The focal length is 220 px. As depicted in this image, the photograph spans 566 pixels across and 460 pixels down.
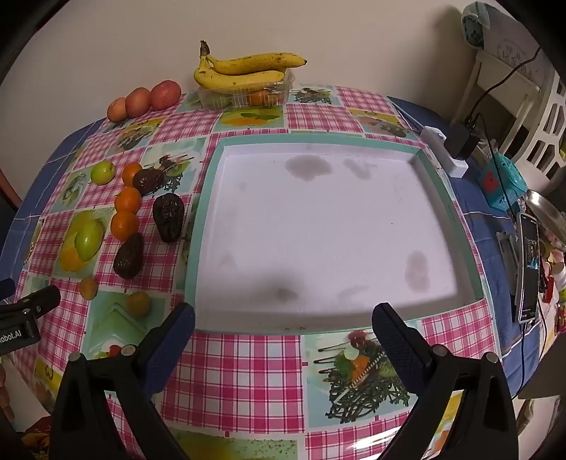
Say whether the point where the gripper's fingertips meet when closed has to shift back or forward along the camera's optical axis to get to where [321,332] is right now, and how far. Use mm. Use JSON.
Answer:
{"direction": "forward", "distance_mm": 37}

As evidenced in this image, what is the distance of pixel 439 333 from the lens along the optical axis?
0.163 metres

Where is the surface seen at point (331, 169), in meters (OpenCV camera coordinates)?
(0.063, -0.093, 0.260)

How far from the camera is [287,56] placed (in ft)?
0.960

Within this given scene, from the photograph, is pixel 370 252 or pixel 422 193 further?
pixel 422 193

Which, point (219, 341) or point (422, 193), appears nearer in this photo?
point (219, 341)

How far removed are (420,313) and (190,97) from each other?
59.9 centimetres

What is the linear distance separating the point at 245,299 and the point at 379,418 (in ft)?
0.532

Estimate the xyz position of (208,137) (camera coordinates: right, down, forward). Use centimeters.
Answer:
(-11.4, -16.4, 29.6)

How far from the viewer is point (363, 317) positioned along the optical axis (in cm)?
17.6

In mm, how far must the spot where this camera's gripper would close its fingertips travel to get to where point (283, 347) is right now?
62

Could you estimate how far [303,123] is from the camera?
1.013 ft

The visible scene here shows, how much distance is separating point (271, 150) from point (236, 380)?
0.265 m

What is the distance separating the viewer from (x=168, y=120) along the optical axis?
34.2cm

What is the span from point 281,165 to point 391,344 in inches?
9.38

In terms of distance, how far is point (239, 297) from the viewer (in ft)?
0.608

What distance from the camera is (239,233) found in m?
0.215

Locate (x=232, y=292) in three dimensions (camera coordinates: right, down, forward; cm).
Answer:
(-4.4, 4.4, 18.7)

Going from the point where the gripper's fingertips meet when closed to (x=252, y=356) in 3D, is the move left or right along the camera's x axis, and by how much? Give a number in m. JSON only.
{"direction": "left", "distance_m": 0.026}

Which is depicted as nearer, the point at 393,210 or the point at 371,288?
the point at 371,288

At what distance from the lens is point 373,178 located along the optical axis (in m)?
0.254

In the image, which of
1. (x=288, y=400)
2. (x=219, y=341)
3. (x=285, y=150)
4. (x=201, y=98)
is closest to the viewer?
(x=288, y=400)

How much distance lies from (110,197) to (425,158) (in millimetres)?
473

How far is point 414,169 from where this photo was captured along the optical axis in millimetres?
268

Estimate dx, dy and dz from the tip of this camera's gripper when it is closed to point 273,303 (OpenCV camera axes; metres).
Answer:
(-0.008, 0.016, 0.054)

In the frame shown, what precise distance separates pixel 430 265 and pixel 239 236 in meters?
0.208

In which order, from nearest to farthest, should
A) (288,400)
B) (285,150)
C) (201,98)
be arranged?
(288,400)
(285,150)
(201,98)
